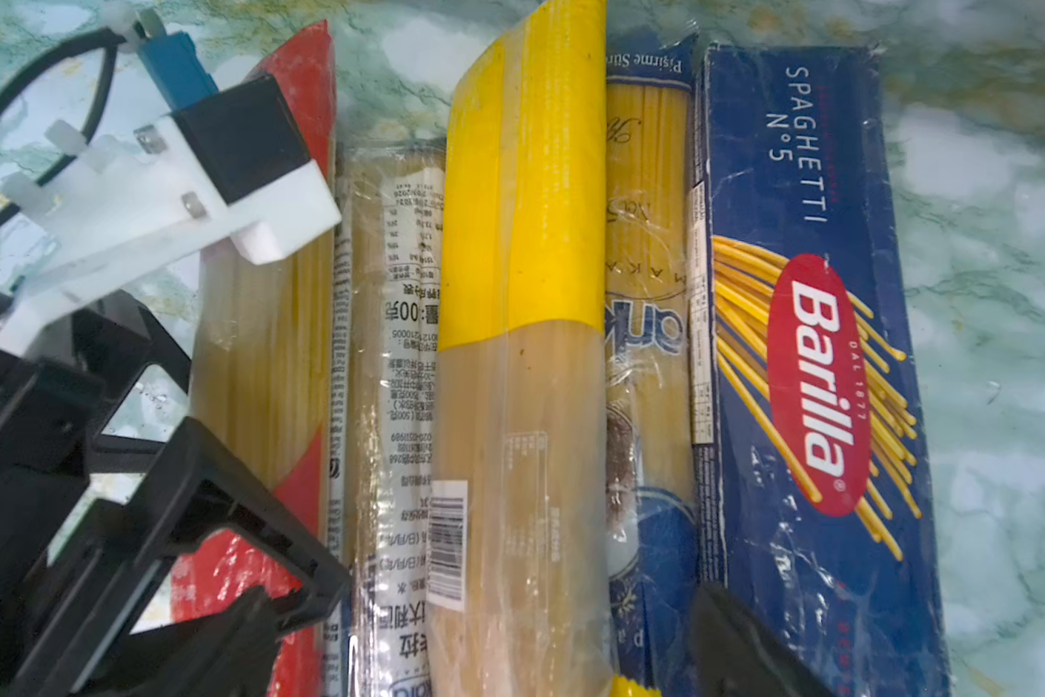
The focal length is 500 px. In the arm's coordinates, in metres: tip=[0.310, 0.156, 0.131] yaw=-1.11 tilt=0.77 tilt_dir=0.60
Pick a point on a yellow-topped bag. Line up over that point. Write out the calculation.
Yellow-topped bag: pixel (517, 587)
Where the gripper would land: (502, 564)
Gap right in the image ≈ 0.004 m
Gap up in the image ≈ -0.005 m
Image right, in the arm's axes = (cos(yaw), sin(yaw)) = (cos(-1.11), sin(-1.11)) = (0.445, -0.896)
Image up, in the arm's axes = (-sin(yaw), cos(yaw)) = (0.896, 0.445)
Move = gap right * image right + gap up * image up = 0.004 * (0.445, -0.896) + (-0.005) * (0.896, 0.445) = (-0.003, -0.006) m
New position = tip + move = (0.310, 0.156) + (-0.003, -0.006) = (0.307, 0.150) m
Length of the move = sqrt((-0.003)^2 + (-0.006)^2) = 0.007 m
Lined up before moving (within 0.02 m)? 0.007 < 0.02, so yes
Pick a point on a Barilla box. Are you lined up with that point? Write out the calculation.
Barilla box: pixel (808, 429)
Where the gripper would land: (502, 564)
Gap right in the image ≈ 0.099 m
Gap up in the image ≈ 0.037 m
Image right, in the arm's axes = (cos(yaw), sin(yaw)) = (cos(-1.11), sin(-1.11)) = (0.445, -0.896)
Image up, in the arm's axes = (-sin(yaw), cos(yaw)) = (0.896, 0.445)
Move = gap right * image right + gap up * image up = 0.099 * (0.445, -0.896) + 0.037 * (0.896, 0.445) = (0.077, -0.072) m
New position = tip + move = (0.310, 0.156) + (0.077, -0.072) = (0.387, 0.084) m
Length of the move = sqrt(0.077^2 + (-0.072)^2) = 0.105 m
Lined up (within 0.02 m)? 0.105 >= 0.02, so no
